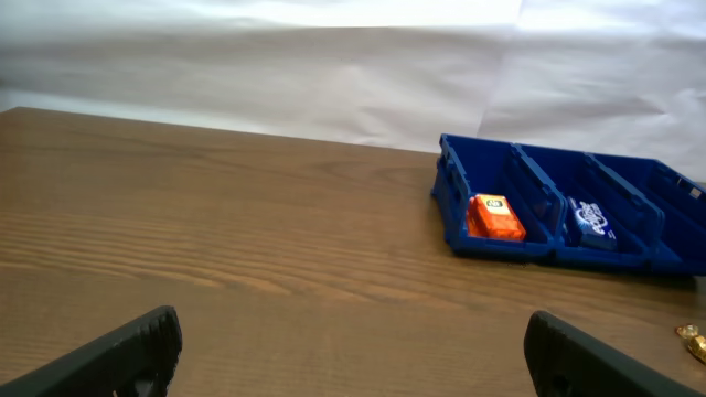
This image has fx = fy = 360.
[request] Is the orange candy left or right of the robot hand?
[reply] right
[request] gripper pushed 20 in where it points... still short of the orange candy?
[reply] no
